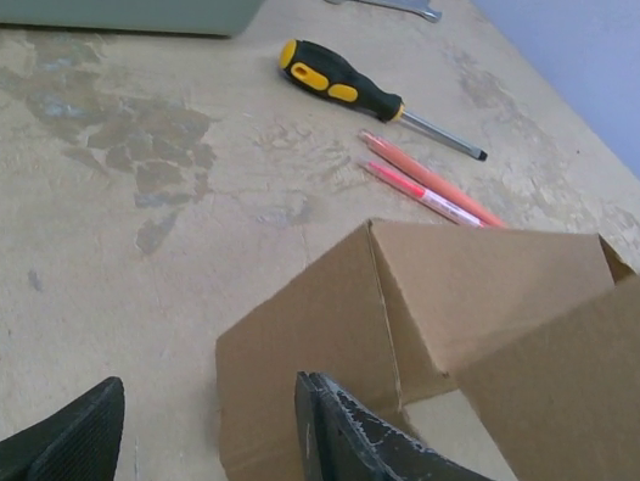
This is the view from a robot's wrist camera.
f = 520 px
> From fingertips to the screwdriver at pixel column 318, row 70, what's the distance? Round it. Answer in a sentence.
Distance from the claw tips to the screwdriver is estimated at 29 cm.
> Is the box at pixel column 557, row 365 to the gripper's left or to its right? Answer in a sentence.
Relative to my fingers, the box at pixel column 557, row 365 is on my right.
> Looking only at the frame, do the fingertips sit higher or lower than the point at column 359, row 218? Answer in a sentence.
The fingertips are lower in the frame.
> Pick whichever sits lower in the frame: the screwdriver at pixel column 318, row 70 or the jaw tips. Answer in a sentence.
In the frame, the jaw tips appear lower than the screwdriver at pixel column 318, row 70.
